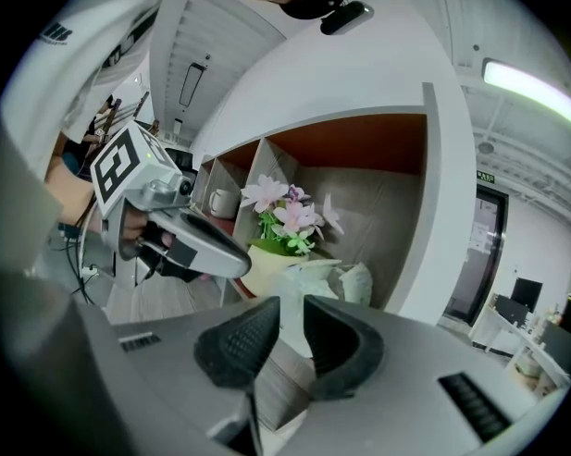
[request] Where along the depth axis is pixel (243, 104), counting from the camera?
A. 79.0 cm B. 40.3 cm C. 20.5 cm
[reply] A
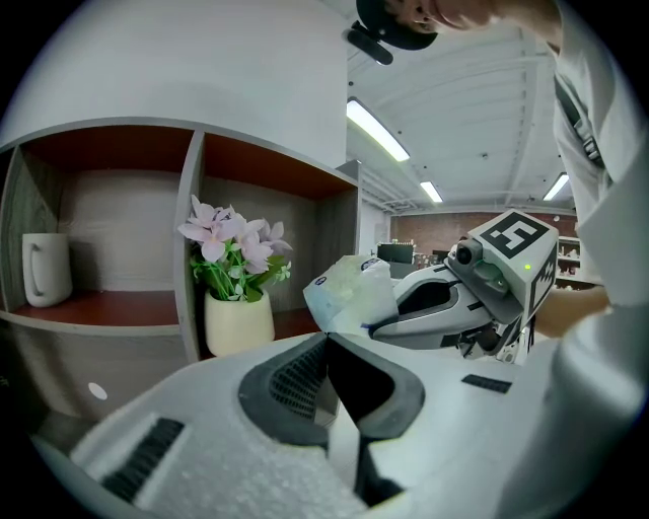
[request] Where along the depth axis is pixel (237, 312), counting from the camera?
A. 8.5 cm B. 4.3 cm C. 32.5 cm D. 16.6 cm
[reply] D
